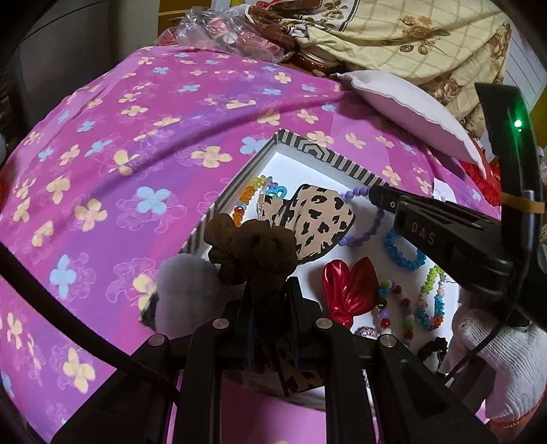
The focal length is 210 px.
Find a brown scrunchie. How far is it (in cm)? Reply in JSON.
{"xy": [257, 255], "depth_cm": 9.5}
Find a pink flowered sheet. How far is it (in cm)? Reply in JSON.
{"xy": [112, 181], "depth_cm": 16.9}
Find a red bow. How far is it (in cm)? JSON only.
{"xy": [350, 293], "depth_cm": 15.5}
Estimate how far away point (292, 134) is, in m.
0.22
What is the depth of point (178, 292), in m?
0.10
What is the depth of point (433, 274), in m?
0.20
